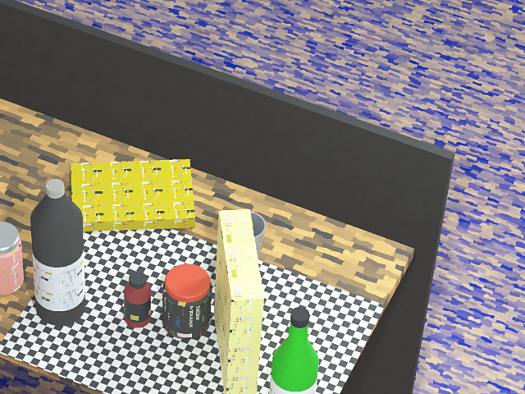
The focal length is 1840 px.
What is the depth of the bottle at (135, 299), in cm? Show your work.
True size ≈ 4.6 cm
Endpoints: (124, 299), (150, 299)
Size in pixels = 150 − 124 = 26 px
Depth = focal length × true size ÷ size in pixels = 1840 × 4.6 ÷ 26 = 325.5 cm
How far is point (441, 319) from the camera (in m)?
4.535
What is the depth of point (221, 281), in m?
3.090
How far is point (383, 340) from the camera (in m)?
3.829
